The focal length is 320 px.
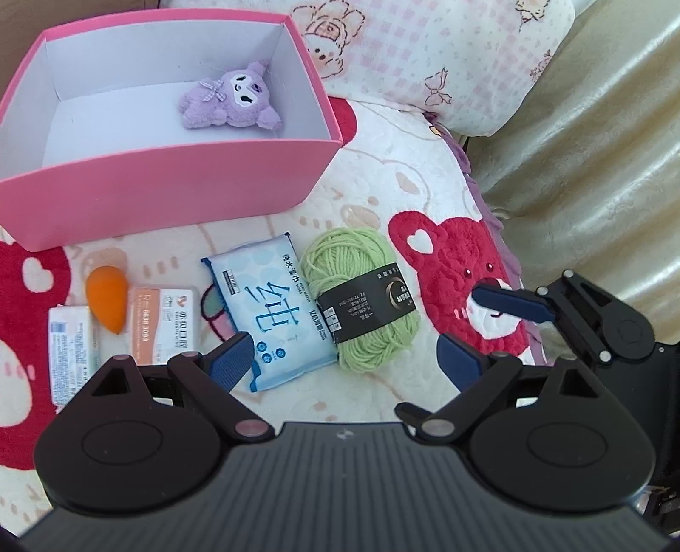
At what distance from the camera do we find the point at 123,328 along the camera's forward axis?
207 millimetres

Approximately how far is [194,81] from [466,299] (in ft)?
1.401

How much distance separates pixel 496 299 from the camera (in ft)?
0.611

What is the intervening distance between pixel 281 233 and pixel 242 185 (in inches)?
2.98

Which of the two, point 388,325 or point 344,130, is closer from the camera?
point 388,325

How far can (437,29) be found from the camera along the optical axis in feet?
1.114

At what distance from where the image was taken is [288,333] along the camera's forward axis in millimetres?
248

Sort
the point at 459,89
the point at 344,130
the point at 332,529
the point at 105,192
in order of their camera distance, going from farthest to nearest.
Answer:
the point at 459,89 → the point at 344,130 → the point at 105,192 → the point at 332,529

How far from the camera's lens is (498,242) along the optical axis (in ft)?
1.434

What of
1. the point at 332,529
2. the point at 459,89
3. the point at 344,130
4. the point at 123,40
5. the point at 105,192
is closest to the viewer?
the point at 332,529

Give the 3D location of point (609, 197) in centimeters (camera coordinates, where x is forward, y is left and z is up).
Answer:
(46.4, -54.3, 13.2)

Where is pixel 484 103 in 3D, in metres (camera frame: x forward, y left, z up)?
(0.475, -0.254, 0.284)

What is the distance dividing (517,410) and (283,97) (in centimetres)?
33.7

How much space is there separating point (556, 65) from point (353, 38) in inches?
20.57

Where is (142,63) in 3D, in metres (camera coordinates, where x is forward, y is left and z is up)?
(0.251, 0.225, 0.224)

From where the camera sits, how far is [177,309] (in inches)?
8.29

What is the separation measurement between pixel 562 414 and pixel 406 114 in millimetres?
504

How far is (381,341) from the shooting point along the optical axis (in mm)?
239

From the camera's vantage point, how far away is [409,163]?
41.2 centimetres

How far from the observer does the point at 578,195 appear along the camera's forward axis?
0.542 metres

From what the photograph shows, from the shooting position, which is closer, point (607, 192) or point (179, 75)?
point (179, 75)

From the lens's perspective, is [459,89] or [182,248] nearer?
[182,248]

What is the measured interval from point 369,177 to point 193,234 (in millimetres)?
212
